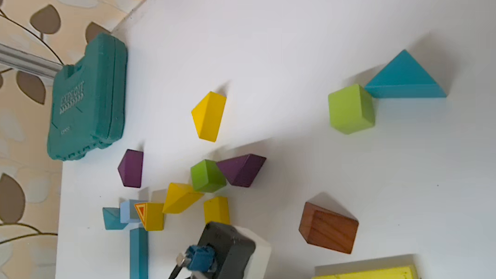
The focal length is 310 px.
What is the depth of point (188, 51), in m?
0.482
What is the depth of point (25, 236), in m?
0.750
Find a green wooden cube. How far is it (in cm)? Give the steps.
Pixel: (353, 117)
Endpoints: (329, 115), (372, 103)
Size in the image = √((372 - 329)² + (115 - 103)²) = 45 px
Physical size ≈ 3.8 cm
Depth = focal length · physical size / size in the image = 310 · 3.8 / 45 = 26.2 cm
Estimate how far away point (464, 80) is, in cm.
24.3
